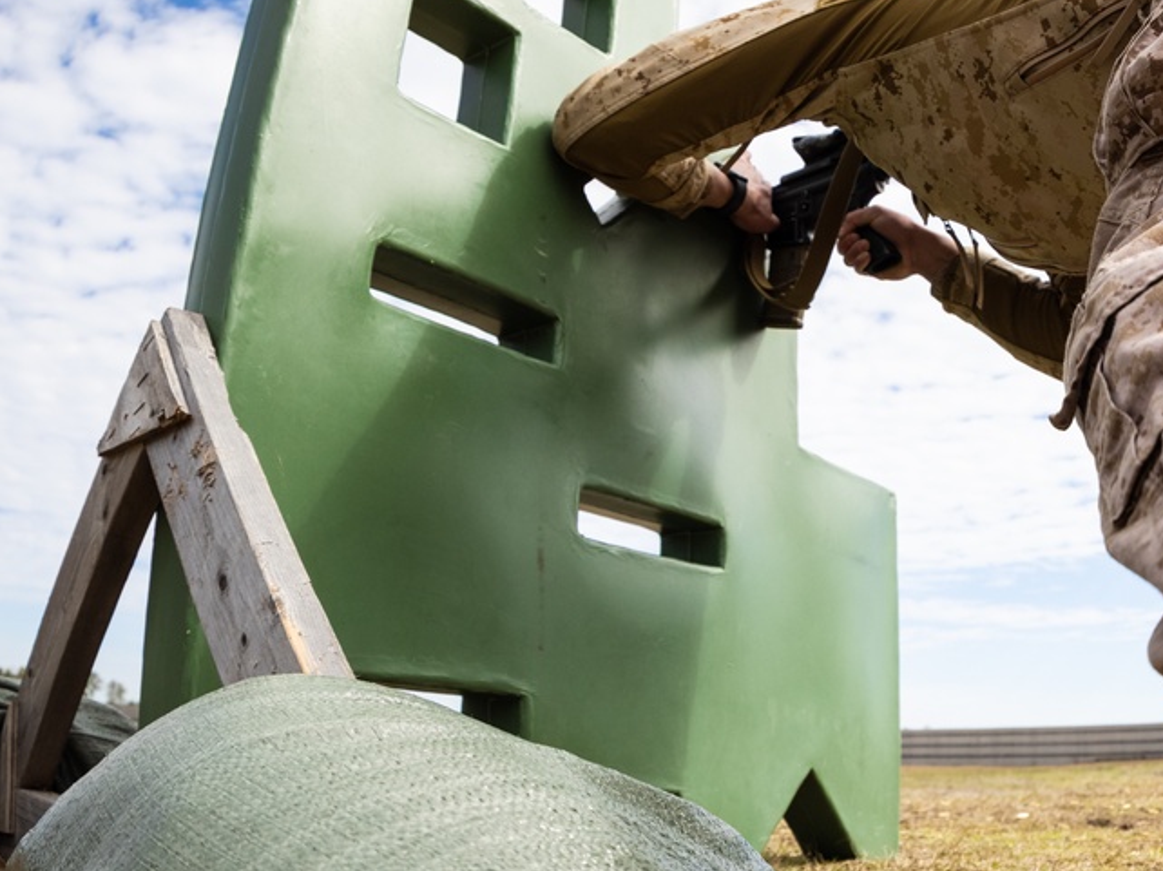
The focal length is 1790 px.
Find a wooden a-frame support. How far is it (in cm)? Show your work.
Location: (212, 549)
Edges: (11, 842), (207, 326)
Apparent size = sqrt((207 - 11)^2 + (842 - 326)^2) = 552 px
True size ≈ 51.3 cm
Distance from the camera = focal length * true size / apparent size = 1790 * 51.3 / 552 = 166.4 cm
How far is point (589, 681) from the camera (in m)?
1.989
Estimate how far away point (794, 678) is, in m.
2.299
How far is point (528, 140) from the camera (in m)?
1.994
